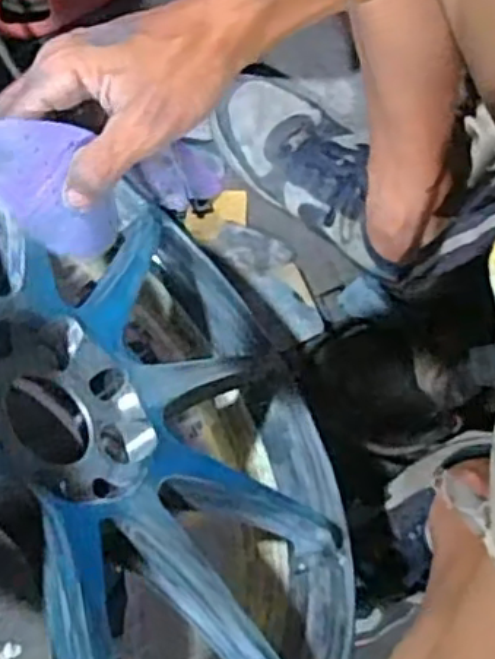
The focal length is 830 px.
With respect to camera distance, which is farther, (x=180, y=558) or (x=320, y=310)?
(x=320, y=310)

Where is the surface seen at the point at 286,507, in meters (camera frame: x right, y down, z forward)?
(0.024, 0.111, 0.530)

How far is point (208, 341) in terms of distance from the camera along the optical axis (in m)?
0.64

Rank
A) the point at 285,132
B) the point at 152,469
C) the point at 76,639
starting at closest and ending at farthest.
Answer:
the point at 76,639 → the point at 152,469 → the point at 285,132

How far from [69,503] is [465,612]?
21.8cm

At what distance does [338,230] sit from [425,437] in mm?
191

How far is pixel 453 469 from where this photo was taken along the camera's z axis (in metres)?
0.66

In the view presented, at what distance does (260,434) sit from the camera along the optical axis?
2.023ft

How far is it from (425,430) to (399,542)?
10.9 cm

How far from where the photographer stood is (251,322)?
0.65 metres

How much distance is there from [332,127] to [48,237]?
1.352 feet

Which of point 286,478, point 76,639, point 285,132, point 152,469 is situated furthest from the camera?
point 285,132

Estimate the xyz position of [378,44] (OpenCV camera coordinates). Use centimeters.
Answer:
(9.2, -19.9, 57.3)

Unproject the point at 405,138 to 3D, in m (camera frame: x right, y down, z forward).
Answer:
(0.118, -0.144, 0.623)

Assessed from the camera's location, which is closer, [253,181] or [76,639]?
[76,639]

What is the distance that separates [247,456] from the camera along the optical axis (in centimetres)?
61.9

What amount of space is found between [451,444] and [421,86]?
0.29 metres

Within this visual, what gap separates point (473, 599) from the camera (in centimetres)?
46.5

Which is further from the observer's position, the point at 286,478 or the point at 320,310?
the point at 320,310

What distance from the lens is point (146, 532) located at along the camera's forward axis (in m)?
0.44

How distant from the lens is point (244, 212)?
0.76 meters

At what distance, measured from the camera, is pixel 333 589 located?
0.53 metres
